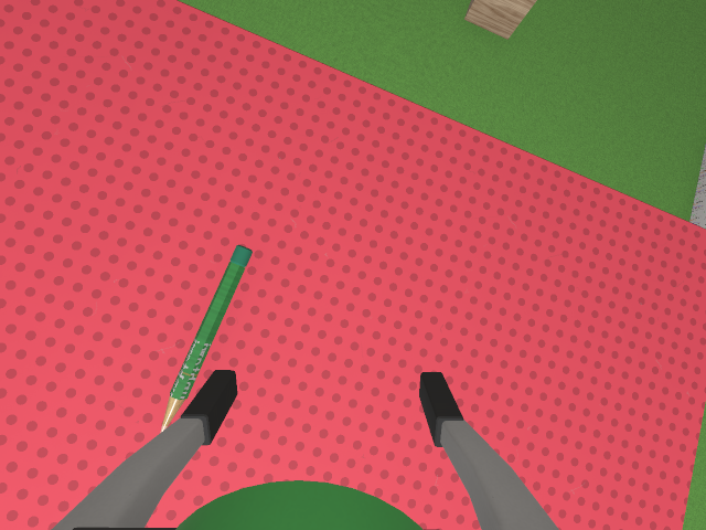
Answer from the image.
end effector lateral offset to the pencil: left 7.5 cm
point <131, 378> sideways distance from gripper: left 12.1 cm
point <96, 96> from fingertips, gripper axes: left 15.4 cm, up 14.3 cm, forward 9.9 cm
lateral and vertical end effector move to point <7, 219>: left 19.7 cm, up 6.8 cm
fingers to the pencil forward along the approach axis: 4.5 cm
